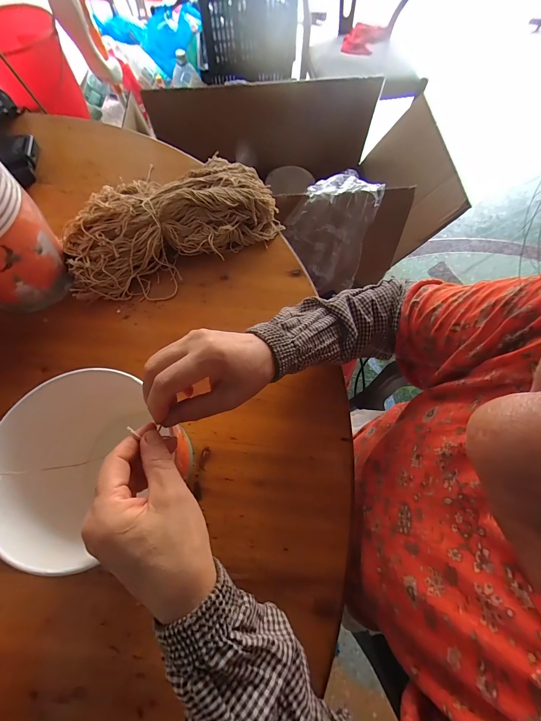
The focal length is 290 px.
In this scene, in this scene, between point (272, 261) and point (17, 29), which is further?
point (17, 29)

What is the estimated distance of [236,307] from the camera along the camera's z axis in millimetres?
466

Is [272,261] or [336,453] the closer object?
[336,453]

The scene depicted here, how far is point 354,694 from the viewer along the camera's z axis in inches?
32.96

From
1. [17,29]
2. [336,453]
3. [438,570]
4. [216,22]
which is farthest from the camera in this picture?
[216,22]

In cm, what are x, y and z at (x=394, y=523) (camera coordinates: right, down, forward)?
(12.8, 16.9, 30.4)

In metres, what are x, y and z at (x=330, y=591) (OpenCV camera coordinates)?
(0.067, 0.257, 0.327)

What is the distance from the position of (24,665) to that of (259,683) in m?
0.309

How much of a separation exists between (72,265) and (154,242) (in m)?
0.127

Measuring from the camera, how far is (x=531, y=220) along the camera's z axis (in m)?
1.401

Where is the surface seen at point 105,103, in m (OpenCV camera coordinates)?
(-0.962, -1.500, 1.719)

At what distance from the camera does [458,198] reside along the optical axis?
2.254 ft

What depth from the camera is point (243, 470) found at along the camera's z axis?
37.5 centimetres

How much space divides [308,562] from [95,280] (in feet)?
1.580

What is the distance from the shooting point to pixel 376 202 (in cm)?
63.9

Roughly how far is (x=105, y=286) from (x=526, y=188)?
6.656ft

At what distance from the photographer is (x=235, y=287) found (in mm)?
474

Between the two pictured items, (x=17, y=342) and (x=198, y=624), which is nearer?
(x=198, y=624)

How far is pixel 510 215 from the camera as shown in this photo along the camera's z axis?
55.87 inches

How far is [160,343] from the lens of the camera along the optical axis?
439 mm

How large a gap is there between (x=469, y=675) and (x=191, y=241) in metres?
0.549

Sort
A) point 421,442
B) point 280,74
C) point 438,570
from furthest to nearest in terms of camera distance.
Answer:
point 280,74
point 421,442
point 438,570

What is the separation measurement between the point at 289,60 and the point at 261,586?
2203mm
